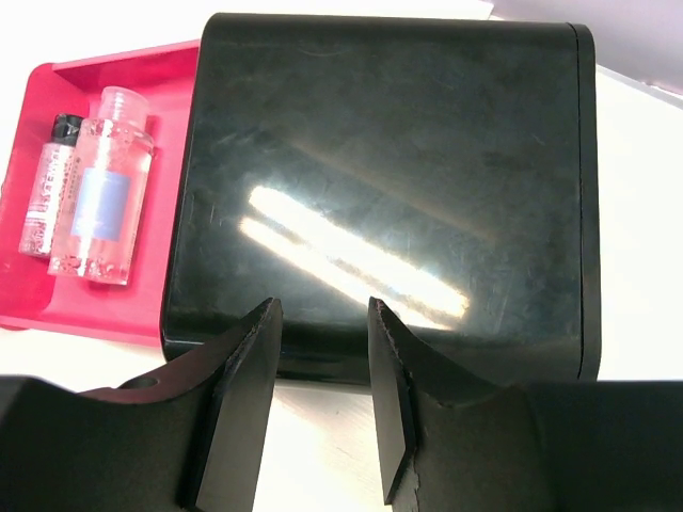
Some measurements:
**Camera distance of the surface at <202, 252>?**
Looks like 185 millimeters.

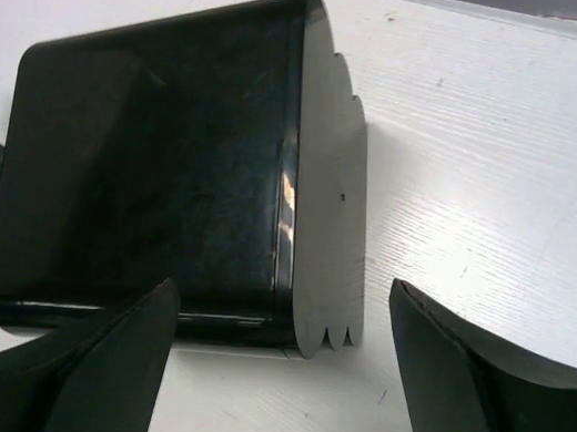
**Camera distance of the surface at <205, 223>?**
Looks like 210 millimeters.

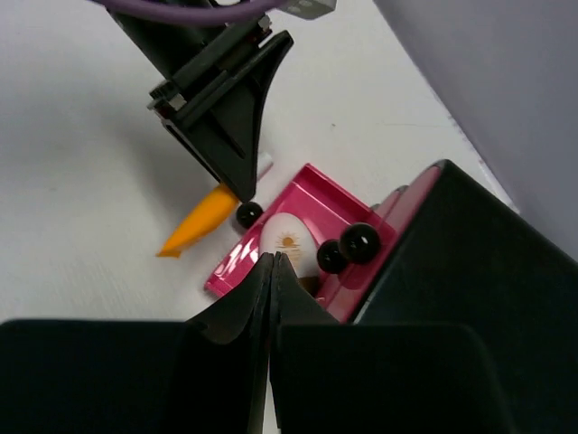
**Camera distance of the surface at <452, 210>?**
Looks like 244 millimeters.

